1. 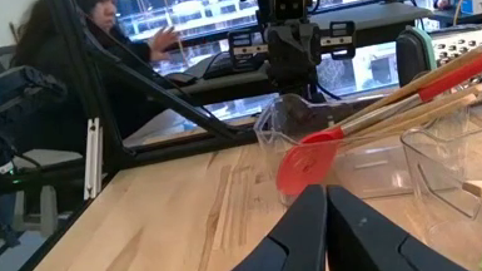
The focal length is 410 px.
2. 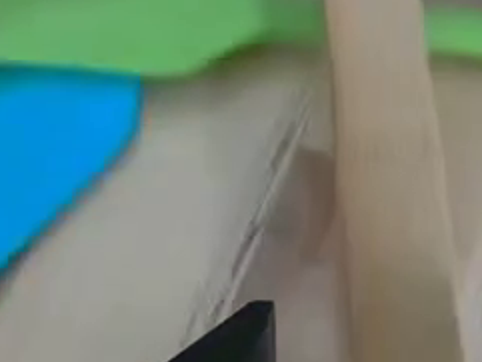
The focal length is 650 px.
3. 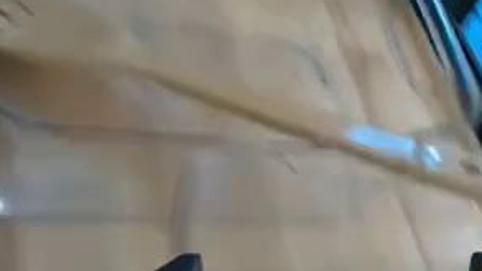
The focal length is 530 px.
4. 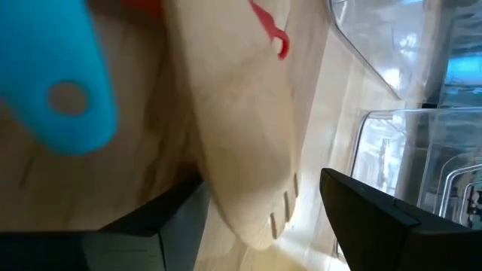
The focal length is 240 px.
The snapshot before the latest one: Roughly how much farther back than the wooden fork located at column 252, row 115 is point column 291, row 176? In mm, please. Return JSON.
{"result_mm": 80}
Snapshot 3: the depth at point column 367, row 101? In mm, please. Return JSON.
{"result_mm": 388}
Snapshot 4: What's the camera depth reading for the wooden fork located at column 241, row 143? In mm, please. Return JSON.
{"result_mm": 75}
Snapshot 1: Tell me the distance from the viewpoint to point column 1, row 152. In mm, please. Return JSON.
{"result_mm": 851}
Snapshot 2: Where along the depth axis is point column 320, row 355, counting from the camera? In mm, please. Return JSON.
{"result_mm": 132}
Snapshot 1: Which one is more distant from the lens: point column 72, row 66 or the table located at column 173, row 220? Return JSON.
{"result": "point column 72, row 66"}
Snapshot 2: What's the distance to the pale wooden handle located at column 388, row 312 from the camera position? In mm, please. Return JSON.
{"result_mm": 112}
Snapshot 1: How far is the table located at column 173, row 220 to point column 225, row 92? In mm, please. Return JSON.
{"result_mm": 596}
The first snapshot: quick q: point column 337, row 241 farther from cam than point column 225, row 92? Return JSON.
{"result": false}
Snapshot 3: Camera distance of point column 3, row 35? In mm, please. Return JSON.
{"result_mm": 317}
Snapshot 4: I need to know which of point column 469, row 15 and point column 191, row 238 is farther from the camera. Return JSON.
{"result": "point column 469, row 15"}
